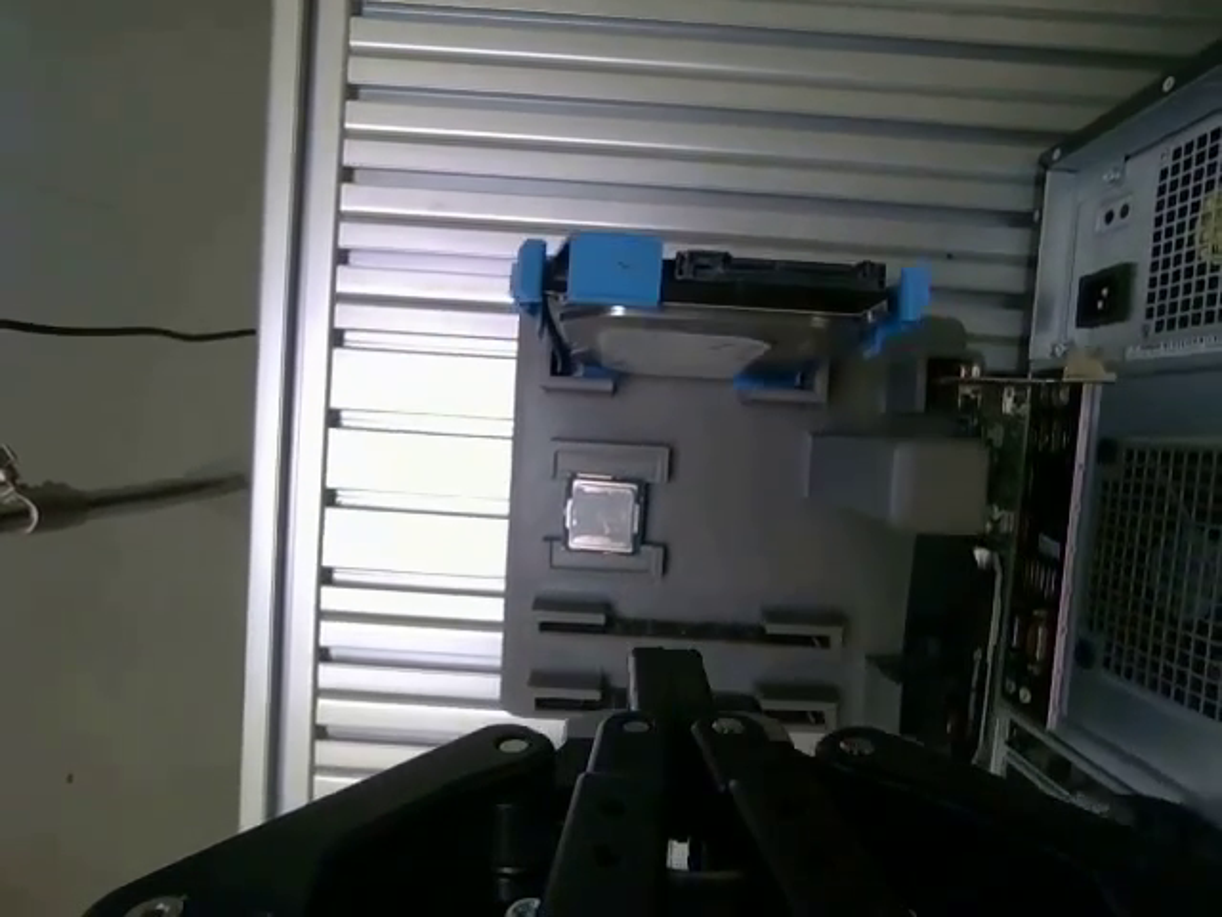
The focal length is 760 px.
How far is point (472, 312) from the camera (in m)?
0.368
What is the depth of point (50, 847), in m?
1.217
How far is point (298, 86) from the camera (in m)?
0.359
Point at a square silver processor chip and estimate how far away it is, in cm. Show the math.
Pixel: (604, 505)
Endpoints: (603, 478), (603, 553)
Span in the image = 553 - 478 = 75 px
True span ≈ 3.5 cm
Depth = focal length * true span / span in the image = 760 * 3.5 / 75 = 35.5 cm
